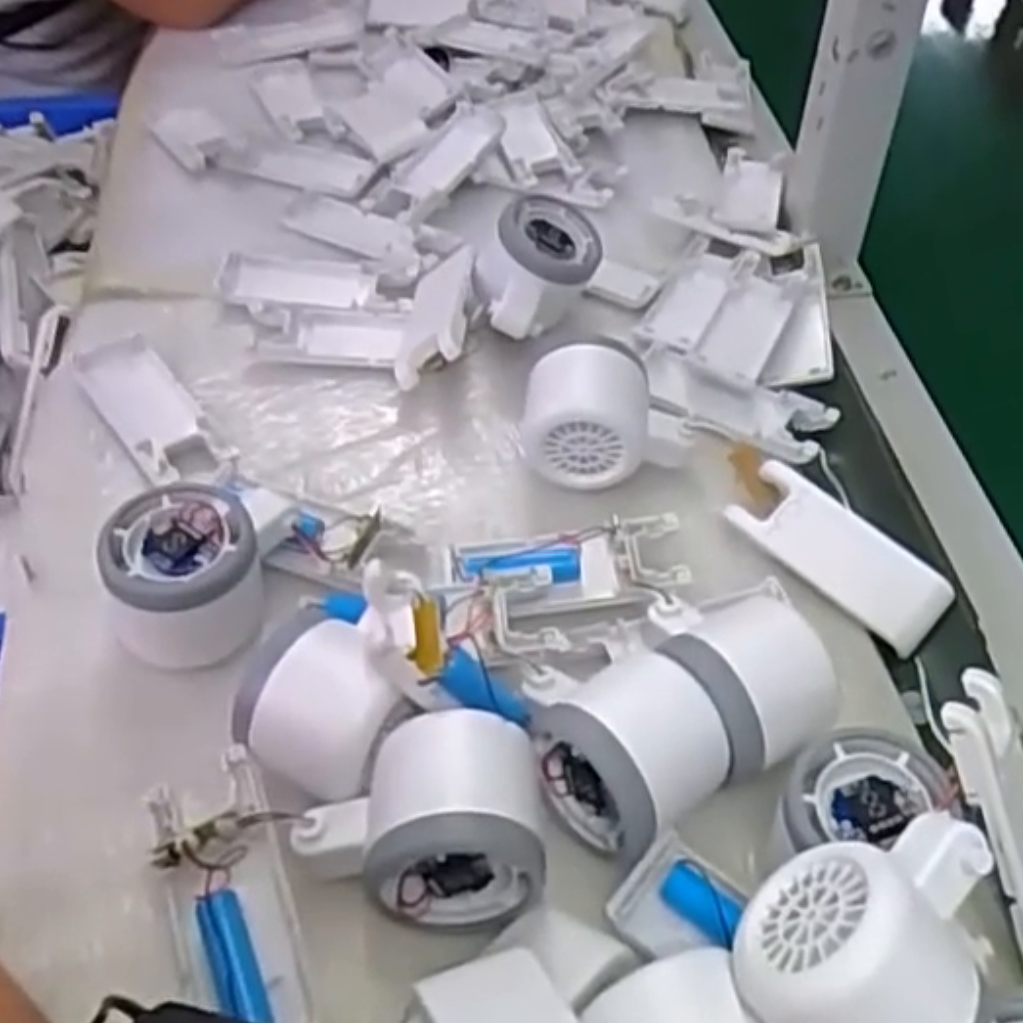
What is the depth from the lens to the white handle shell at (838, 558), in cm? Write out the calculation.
Edge pixels: (758, 471), (944, 615)
Real size across the view ≈ 10.7 cm
Size in pixels = √((944 - 758)² + (615 - 471)²) = 235 px
Focal length ≈ 1150 px
Depth = focal length · real size / size in pixels = 1150 · 10.7 / 235 = 52.4 cm
